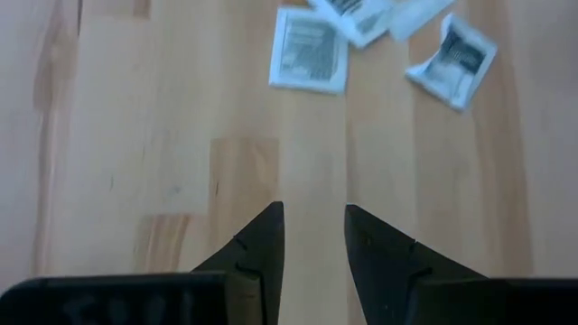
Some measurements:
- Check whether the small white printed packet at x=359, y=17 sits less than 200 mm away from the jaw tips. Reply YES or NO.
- YES
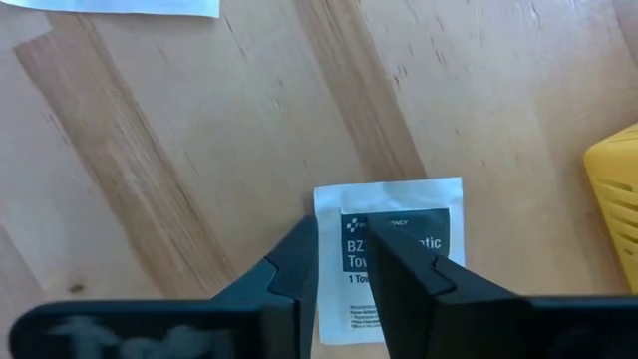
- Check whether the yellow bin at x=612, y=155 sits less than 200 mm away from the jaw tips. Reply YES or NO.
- YES
